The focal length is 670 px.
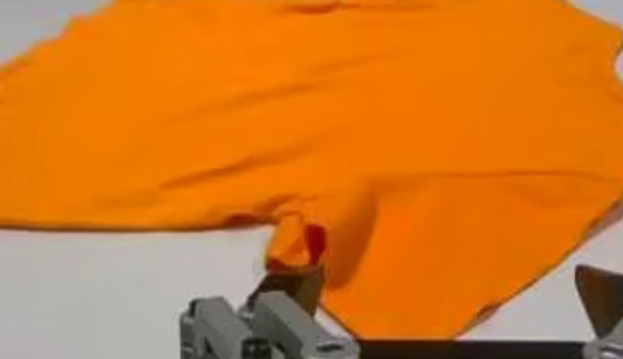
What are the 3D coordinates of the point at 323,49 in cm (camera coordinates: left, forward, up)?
(-1.2, 58.8, 11.6)

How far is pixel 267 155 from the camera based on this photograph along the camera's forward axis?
16.98 inches

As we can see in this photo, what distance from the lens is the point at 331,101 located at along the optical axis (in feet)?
1.62

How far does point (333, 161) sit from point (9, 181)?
200mm

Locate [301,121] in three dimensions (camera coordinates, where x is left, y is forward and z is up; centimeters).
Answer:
(0.5, 46.8, 4.1)

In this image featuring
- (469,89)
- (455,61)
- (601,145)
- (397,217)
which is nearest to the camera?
(397,217)

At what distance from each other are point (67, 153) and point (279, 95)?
0.15 meters

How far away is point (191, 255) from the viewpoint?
35.4cm

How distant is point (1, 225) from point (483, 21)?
1.402 ft

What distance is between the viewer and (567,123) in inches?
16.51

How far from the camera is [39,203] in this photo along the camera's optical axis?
0.42 metres

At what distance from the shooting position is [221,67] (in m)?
0.57

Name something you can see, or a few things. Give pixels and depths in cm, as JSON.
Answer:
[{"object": "T-shirt", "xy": [293, 121], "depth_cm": 47.0}]

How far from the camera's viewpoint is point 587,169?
1.215 feet

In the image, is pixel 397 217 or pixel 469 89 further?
pixel 469 89

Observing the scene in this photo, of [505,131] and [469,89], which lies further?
[469,89]

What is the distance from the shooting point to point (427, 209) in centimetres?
34.4

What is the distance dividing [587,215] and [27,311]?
0.899ft
